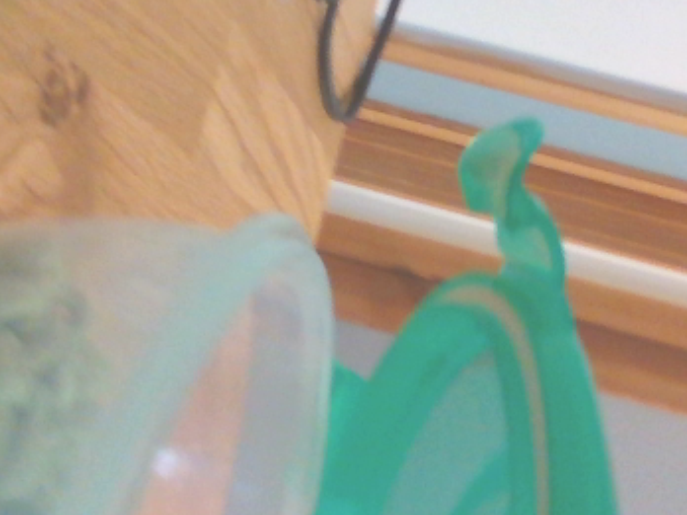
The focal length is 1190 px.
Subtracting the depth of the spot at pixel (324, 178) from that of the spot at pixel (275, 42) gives -17.0 cm.
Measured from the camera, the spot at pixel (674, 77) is 90.7 cm away.
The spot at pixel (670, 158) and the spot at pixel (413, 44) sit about 85.6 cm from each other.
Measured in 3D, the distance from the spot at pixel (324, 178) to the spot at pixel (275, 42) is 17.6 cm.
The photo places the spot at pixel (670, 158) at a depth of 168.9 cm.
